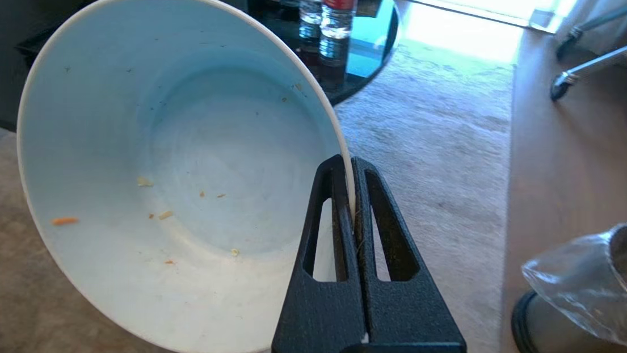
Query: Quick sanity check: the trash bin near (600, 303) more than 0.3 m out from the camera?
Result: yes
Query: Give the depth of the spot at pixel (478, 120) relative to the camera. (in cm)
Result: Roughly 129.7 cm.
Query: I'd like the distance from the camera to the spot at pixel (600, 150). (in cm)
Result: Roughly 124.2 cm.
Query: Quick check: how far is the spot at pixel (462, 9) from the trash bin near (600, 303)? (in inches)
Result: That's roughly 69.3 in.
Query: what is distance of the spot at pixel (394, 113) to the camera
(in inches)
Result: I'd estimate 50.8 in.
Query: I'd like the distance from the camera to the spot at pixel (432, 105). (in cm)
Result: It's roughly 133.6 cm from the lens.
